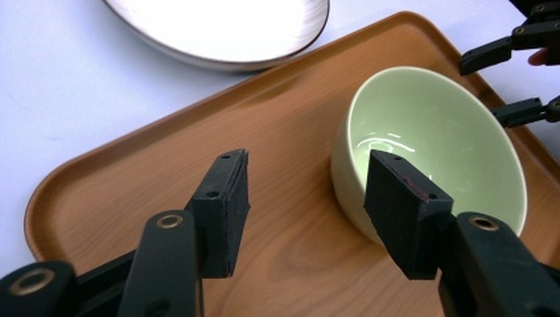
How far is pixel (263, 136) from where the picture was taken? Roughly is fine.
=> 257 millimetres
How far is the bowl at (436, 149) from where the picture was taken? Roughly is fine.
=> 276 millimetres
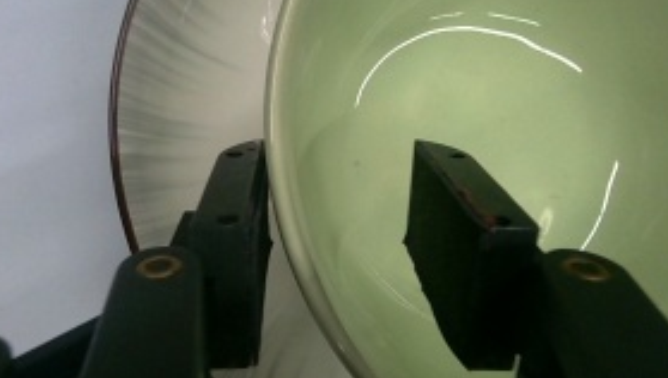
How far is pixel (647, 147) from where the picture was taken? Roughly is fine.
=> 192 millimetres
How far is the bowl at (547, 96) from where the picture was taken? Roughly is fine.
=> 190 millimetres
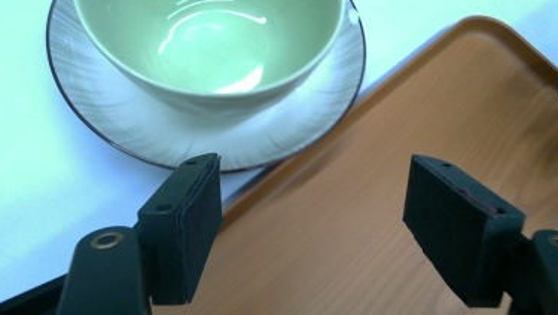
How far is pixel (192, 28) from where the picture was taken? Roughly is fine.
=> 246 millimetres
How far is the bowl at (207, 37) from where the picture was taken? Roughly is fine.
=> 247 millimetres
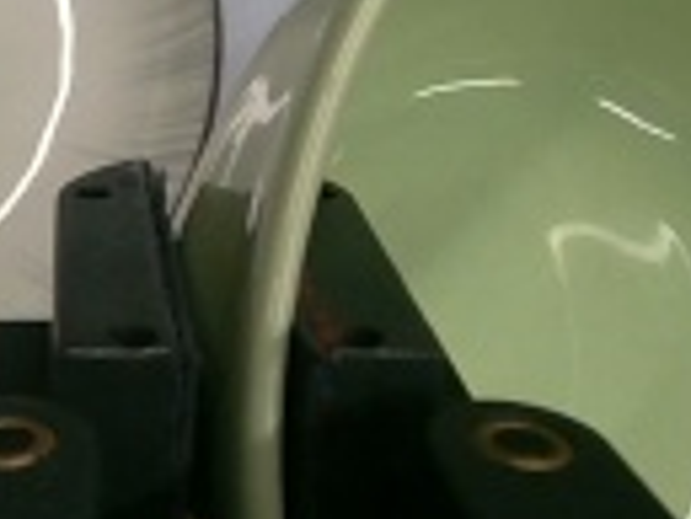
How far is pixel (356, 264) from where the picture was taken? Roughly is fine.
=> 93 millimetres
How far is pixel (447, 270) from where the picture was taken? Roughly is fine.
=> 186 millimetres
